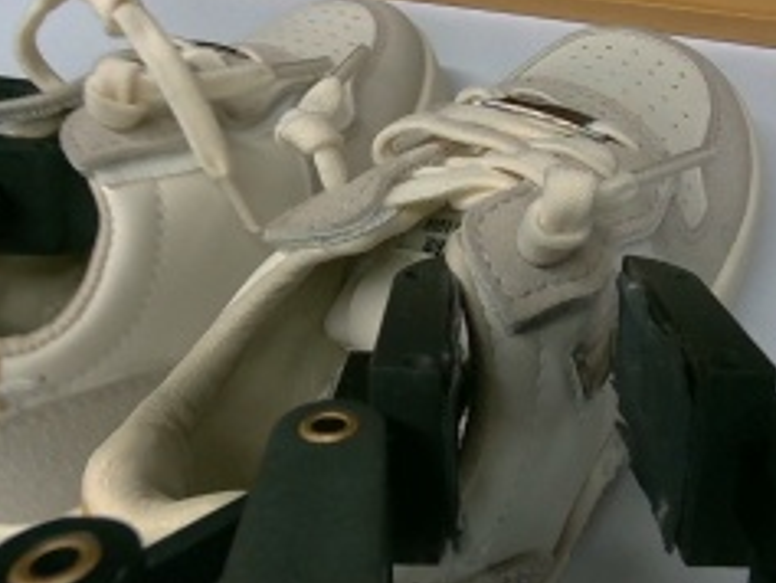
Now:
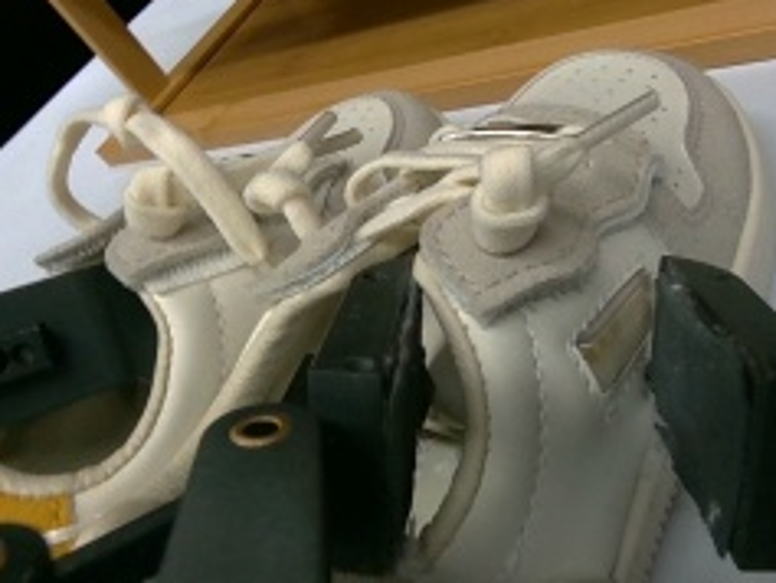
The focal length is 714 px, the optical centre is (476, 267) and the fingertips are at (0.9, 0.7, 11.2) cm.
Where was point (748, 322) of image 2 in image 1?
[698, 320]
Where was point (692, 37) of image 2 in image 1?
[739, 9]
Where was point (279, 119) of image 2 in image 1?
out of view
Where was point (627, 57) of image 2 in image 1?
[659, 45]
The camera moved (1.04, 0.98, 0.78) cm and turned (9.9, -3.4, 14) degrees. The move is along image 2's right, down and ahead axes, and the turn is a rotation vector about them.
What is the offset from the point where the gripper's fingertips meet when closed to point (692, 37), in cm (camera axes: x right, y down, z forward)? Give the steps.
In image 1: (739, 9)
Lens distortion: small
With the camera's turn undone = (739, 9) rotated by (-9.9, 3.4, -14) degrees = (718, 79)
Disparity in y = 79 - 37 = 42 px
Pixels from centre = 79 - 267 = -188 px
Depth = (focal length * move down - pixels from centre * move ahead) / disparity = (714 * 0.98 - (-188) * 0.78) / 42 = (699.72 - (-146.64)) / 42 = 846.36 / 42 = 20.2 cm
Right of the camera = (x - centre x) * depth / focal length = (692 - 476) * 20.2 / 714 = 6.1 cm
Down from the camera = (y - centre y) * depth / focal length = (37 - 267) * 20.2 / 714 = -6.5 cm
Offset = (right, down, depth) - fingertips = (6.1, -6.5, 20.2) - (0.9, 0.7, 11.2) = (5.2, -7.2, 9.0) cm
Between the fingers? no
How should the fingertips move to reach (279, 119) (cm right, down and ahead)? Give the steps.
In image 1: out of view, so can't triangulate
Depth ≈ 28.6 cm
Right of the camera = (x - centre x) * depth / focal length = (279 - 476) * 28.6 / 714 = -7.9 cm
Down from the camera = (y - centre y) * depth / focal length = (119 - 267) * 28.6 / 714 = -5.9 cm
Offset = (right, down, depth) - fingertips = (-7.9, -5.9, 28.6) - (0.9, 0.7, 11.2) = (-8.8, -6.6, 17.4) cm
Between the fingers? no
